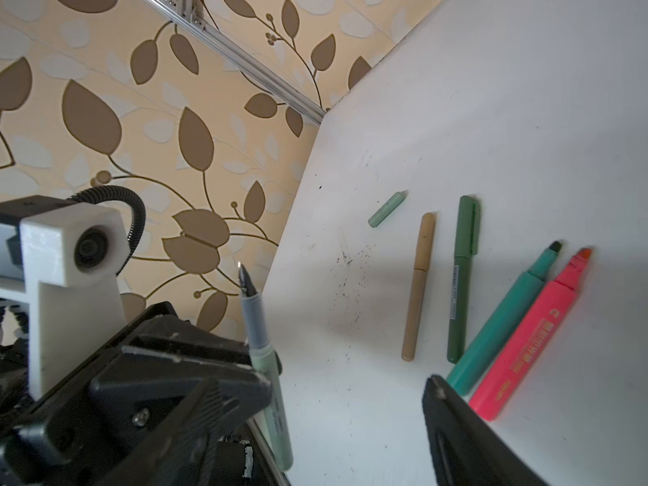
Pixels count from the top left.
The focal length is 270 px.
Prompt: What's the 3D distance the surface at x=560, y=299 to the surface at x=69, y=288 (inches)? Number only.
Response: 10.7

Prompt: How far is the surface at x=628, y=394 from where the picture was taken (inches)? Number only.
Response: 5.5

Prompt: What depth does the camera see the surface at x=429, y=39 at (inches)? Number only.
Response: 17.1

